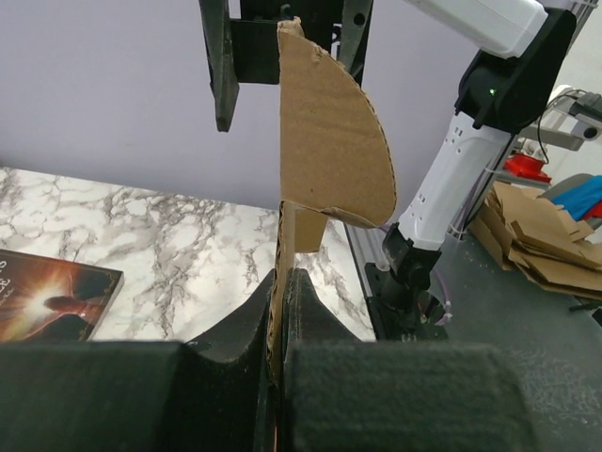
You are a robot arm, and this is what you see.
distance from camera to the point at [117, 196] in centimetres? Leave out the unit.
73.0

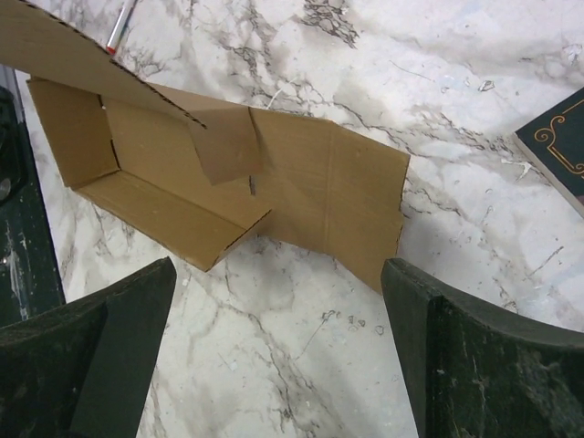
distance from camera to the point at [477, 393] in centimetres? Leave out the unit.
7.5

